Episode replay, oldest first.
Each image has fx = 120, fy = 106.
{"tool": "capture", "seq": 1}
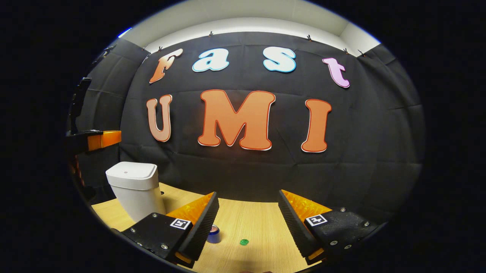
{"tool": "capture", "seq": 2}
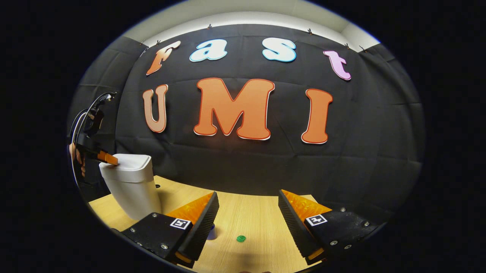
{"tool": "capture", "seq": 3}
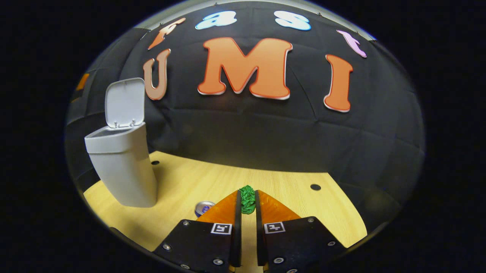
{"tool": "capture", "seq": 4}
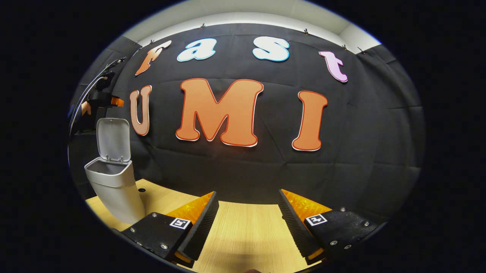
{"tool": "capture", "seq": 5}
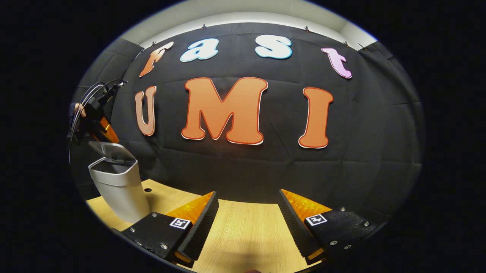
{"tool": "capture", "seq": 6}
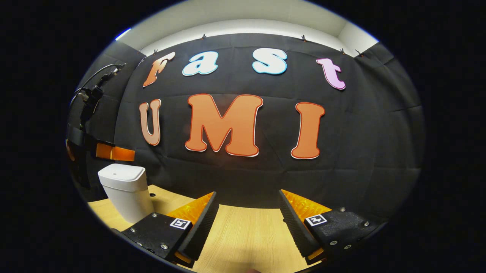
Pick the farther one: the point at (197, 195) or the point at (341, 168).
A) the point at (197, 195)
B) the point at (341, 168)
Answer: A) the point at (197, 195)
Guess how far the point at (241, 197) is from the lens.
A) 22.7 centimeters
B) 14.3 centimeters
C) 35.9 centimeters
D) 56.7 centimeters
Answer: D) 56.7 centimeters
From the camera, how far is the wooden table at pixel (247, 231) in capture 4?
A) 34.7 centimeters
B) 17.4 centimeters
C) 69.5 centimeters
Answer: A) 34.7 centimeters
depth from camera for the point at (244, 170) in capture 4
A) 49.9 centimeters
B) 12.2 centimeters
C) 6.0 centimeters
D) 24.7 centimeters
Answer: A) 49.9 centimeters
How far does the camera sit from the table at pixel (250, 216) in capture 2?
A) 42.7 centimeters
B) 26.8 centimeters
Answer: A) 42.7 centimeters
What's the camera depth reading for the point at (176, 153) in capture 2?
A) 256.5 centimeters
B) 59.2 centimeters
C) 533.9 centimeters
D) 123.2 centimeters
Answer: B) 59.2 centimeters
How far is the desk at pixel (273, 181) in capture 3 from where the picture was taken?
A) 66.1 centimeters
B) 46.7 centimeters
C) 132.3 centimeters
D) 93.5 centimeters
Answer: B) 46.7 centimeters
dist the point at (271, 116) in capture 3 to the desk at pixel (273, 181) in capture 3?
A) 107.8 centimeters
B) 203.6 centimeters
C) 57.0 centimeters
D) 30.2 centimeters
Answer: D) 30.2 centimeters
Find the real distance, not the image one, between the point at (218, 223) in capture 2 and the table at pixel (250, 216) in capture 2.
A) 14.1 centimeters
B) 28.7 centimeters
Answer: A) 14.1 centimeters
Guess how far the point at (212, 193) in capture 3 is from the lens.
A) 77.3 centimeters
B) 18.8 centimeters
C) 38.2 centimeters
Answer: C) 38.2 centimeters
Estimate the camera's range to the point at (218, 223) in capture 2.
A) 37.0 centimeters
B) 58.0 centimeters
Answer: A) 37.0 centimeters
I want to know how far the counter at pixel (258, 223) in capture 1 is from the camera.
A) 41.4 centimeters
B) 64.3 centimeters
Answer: A) 41.4 centimeters
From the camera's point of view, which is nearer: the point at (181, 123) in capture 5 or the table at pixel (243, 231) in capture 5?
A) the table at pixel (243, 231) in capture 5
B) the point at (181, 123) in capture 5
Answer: A) the table at pixel (243, 231) in capture 5
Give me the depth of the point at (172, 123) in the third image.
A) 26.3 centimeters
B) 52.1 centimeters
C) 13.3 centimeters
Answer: B) 52.1 centimeters
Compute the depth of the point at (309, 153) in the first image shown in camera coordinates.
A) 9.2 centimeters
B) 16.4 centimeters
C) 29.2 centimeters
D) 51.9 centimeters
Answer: D) 51.9 centimeters
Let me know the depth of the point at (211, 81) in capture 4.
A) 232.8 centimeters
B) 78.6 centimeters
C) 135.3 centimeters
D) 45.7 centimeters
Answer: D) 45.7 centimeters
